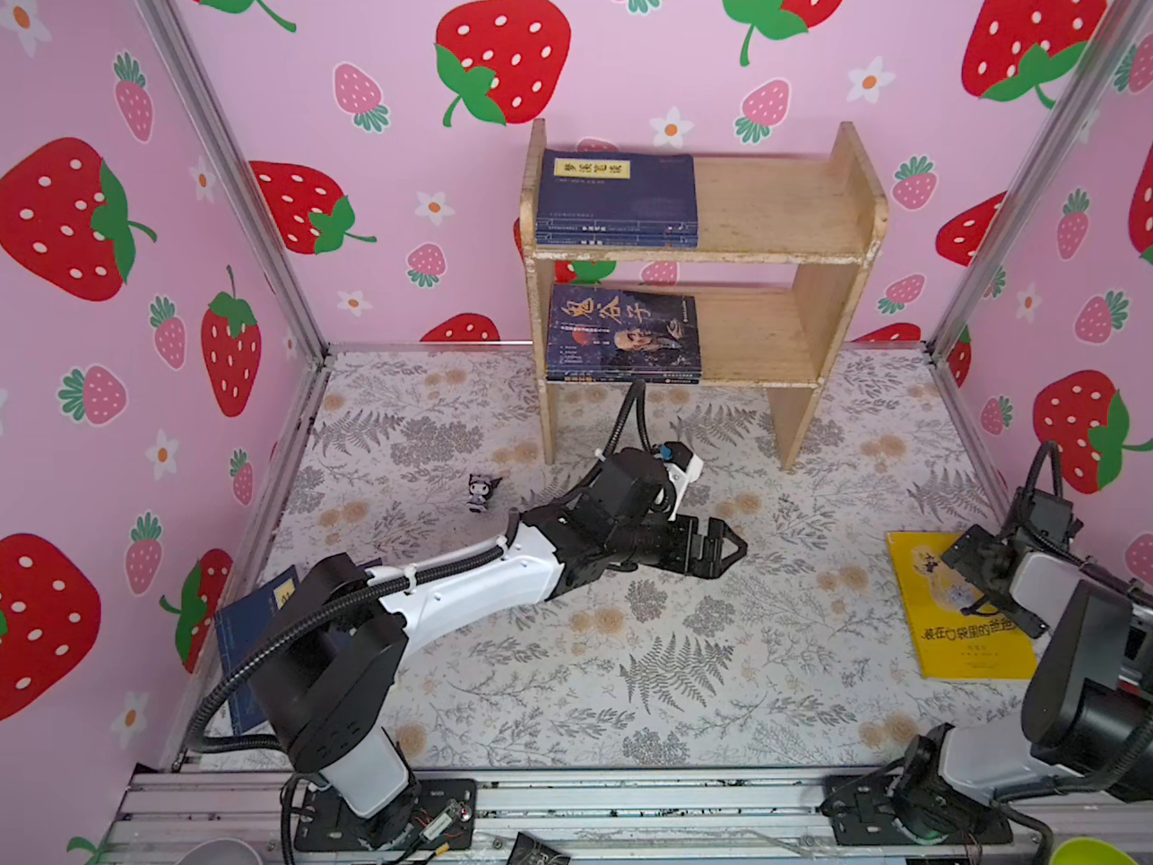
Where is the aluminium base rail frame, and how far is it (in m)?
(749, 835), 0.745 m
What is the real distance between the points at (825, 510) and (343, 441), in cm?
79.6
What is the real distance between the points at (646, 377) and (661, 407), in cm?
27.2
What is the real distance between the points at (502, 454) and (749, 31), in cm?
71.3
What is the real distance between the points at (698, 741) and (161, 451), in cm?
77.3
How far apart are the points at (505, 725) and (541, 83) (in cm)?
85.8
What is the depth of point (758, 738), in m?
0.811
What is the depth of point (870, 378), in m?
1.198
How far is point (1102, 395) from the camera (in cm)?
87.9
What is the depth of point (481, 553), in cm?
55.5
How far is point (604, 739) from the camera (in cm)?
81.2
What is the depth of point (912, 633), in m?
0.885
